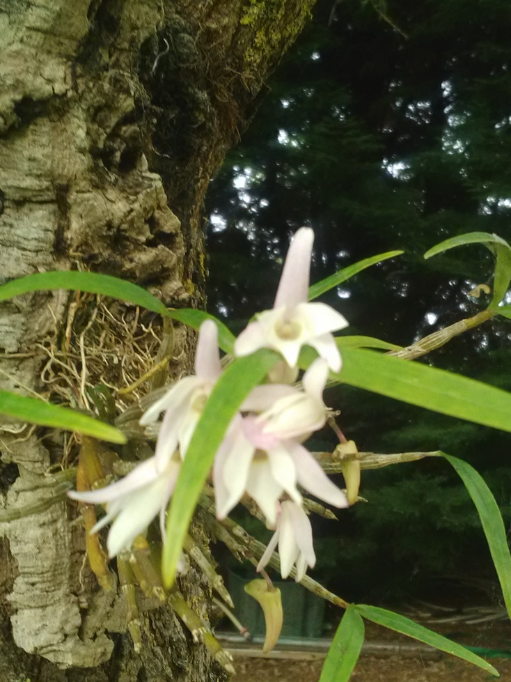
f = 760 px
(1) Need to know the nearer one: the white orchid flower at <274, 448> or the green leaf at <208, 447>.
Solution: The green leaf
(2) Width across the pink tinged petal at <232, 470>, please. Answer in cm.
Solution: ~0.9 cm
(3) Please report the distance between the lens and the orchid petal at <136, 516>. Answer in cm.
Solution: ~20.6 cm
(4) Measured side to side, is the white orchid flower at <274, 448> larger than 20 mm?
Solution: Yes
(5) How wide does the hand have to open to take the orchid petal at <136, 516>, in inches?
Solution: ~0.3 in
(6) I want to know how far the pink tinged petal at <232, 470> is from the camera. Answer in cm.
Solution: ~19.0 cm
